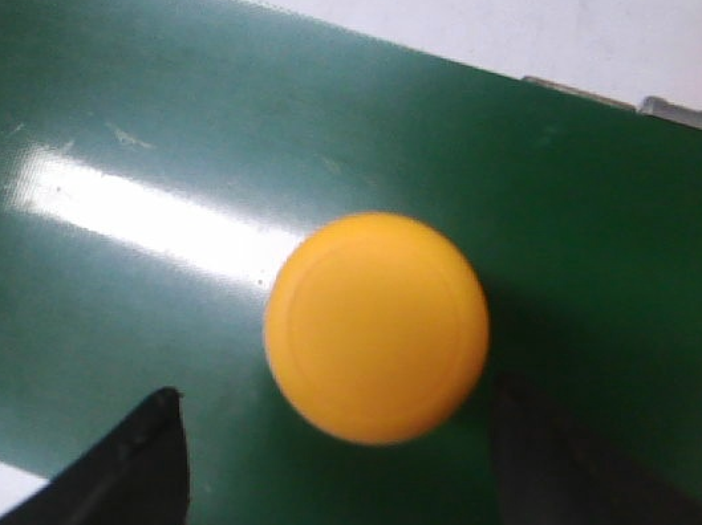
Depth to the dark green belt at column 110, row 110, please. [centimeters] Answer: 18.6 cm
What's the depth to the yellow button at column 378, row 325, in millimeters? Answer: 112 mm
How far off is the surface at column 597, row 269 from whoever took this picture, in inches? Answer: 7.0 in
